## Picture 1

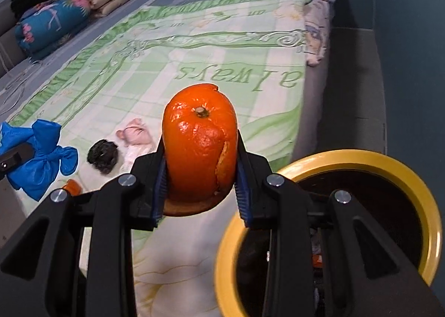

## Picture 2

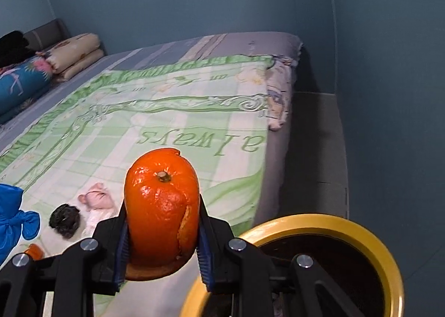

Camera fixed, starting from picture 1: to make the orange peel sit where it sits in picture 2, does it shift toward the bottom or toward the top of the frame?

Toward the bottom.

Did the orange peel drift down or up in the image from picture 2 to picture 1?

Up.

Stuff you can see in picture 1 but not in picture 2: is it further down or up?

Down.

